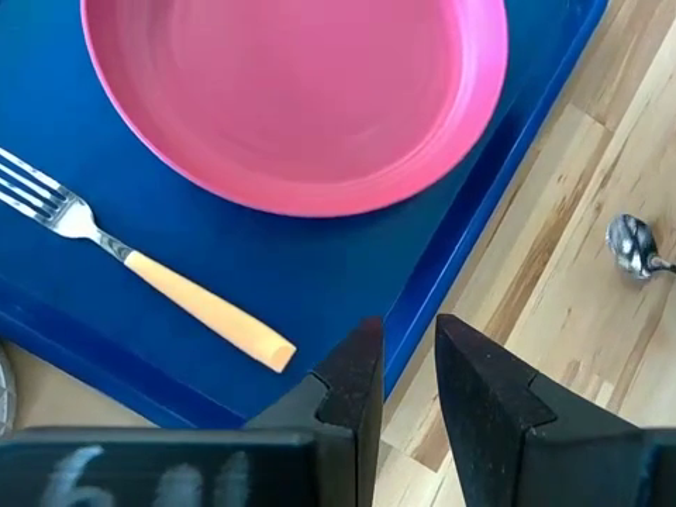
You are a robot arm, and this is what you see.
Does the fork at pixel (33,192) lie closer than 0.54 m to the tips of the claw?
yes
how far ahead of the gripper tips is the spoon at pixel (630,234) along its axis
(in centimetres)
21.5 cm
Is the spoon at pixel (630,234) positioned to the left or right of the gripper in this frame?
right
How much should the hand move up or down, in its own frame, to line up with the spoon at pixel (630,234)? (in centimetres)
4.0 cm down
